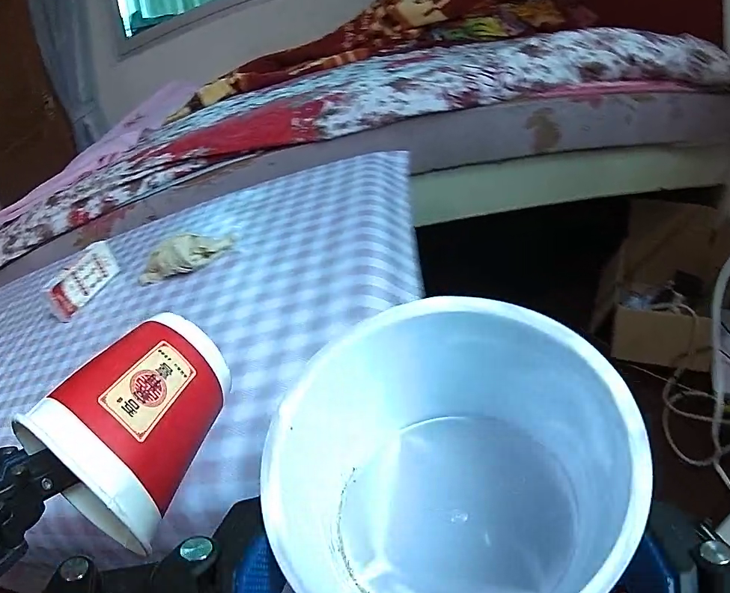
depth to point (335, 50) (cm) = 149.3
depth excess of point (167, 84) over the bed seen at (523, 118) (cm) = 125.9
point (242, 30) camera distance (cm) = 183.1
